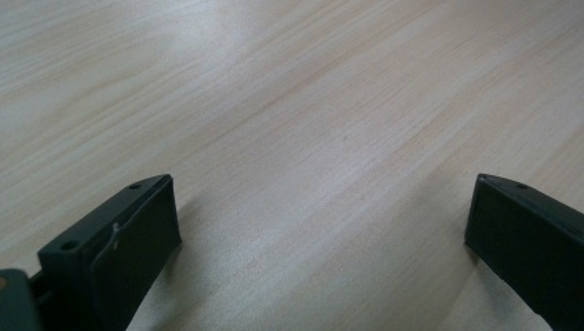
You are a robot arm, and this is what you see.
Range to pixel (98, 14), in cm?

15.0

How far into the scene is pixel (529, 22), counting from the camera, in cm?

14.7

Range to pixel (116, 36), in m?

0.144

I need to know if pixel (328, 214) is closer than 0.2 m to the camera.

yep

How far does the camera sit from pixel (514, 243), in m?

0.073

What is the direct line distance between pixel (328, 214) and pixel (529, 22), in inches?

5.6

